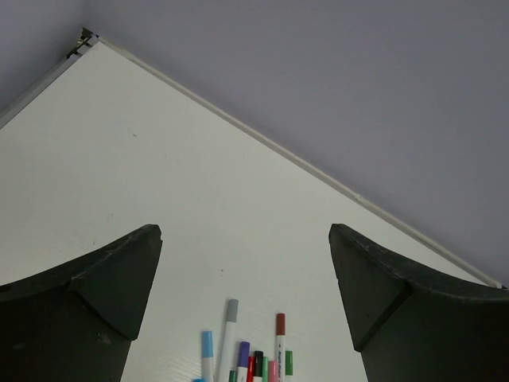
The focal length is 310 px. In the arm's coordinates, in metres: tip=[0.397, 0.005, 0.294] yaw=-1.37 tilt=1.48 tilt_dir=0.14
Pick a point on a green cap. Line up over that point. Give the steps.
Green cap: pixel (289, 362)
Where the gripper would land: (129, 325)
Error right in the picture ≈ 0.219 m
Error up in the picture ≈ -0.030 m
Picture right, in the arm's axes = (cos(yaw), sin(yaw)) = (cos(-1.37), sin(-1.37)) = (0.199, -0.980)
Picture up, in the arm's axes = (-sin(yaw), cos(yaw)) = (0.980, 0.199)
Move = error right × picture right + error up × picture up = 0.219 × (0.199, -0.980) + (-0.030) × (0.980, 0.199) = (0.014, -0.221) m
Target = tip + move = (0.397, 0.005) + (0.014, -0.221) = (0.411, -0.216) m
Distance to move = √(0.014² + (-0.221)²) = 0.221 m
Already lined up (within 0.02 m)? 0.221 ≥ 0.02, so no
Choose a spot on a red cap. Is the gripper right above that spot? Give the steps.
Red cap: pixel (280, 318)
Where the gripper would land: (129, 325)
Error right in the picture ≈ 0.205 m
Error up in the picture ≈ 0.026 m
Picture right, in the arm's axes = (cos(yaw), sin(yaw)) = (cos(-1.37), sin(-1.37)) = (0.199, -0.980)
Picture up, in the arm's axes = (-sin(yaw), cos(yaw)) = (0.980, 0.199)
Move = error right × picture right + error up × picture up = 0.205 × (0.199, -0.980) + 0.026 × (0.980, 0.199) = (0.066, -0.196) m
Target = tip + move = (0.397, 0.005) + (0.066, -0.196) = (0.463, -0.191) m
Distance to move = √(0.066² + (-0.196)²) = 0.207 m
Lined up (within 0.02 m)? 0.207 ≥ 0.02, so no
